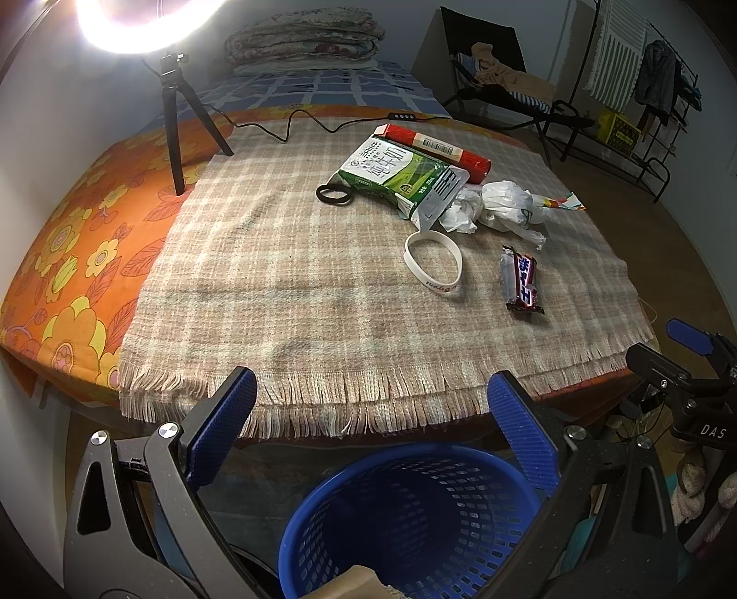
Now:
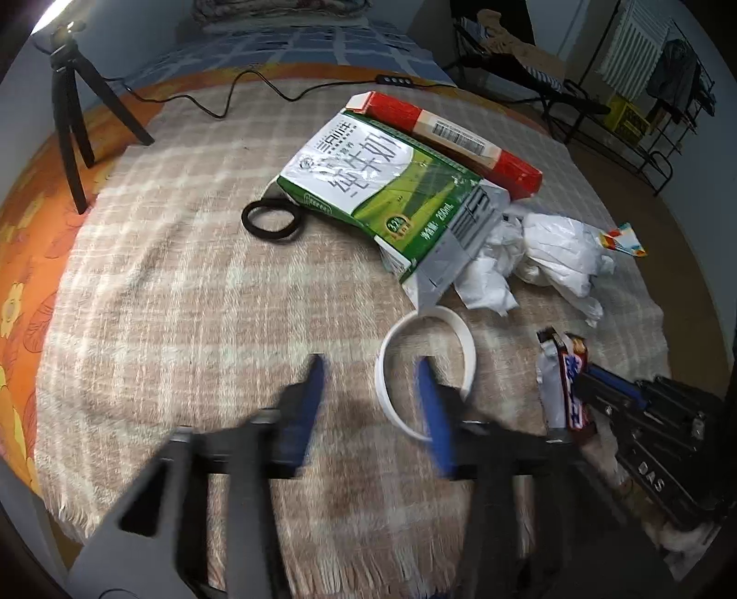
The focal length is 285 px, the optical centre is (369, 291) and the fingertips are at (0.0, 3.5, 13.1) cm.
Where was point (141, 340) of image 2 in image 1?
[253, 250]
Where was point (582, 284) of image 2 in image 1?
[518, 214]
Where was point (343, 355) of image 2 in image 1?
[379, 252]
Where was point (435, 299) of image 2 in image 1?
[429, 225]
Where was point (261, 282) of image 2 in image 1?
[331, 222]
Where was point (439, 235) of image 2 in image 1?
[427, 191]
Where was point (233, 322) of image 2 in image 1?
[316, 239]
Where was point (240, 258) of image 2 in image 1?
[317, 212]
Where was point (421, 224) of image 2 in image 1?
[418, 187]
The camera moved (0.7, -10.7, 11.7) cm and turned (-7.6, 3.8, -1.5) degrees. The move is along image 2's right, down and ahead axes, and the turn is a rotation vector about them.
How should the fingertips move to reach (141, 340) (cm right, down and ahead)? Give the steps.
Match in image 1: (253, 250)
Lens distortion: too large to triangulate
Depth by eye ≈ 12.8 cm
Right of the camera ≈ -13.7 cm
Down from the camera ≈ 3.0 cm
Offset = (right, down, depth) - fingertips = (-13.7, 3.0, 12.8) - (0.0, 3.5, 13.1) = (-13.7, -0.5, -0.3) cm
Between the fingers? no
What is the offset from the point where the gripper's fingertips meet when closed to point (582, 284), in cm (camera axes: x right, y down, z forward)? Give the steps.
Match in image 1: (518, 214)
Lens distortion: too large to triangulate
Depth by eye ≈ 14.3 cm
Right of the camera ≈ 13.5 cm
Down from the camera ≈ -0.5 cm
Offset = (right, down, depth) - fingertips = (13.5, -0.5, 14.3) - (0.0, 3.5, 13.1) = (13.5, -4.0, 1.2) cm
Between the fingers? no
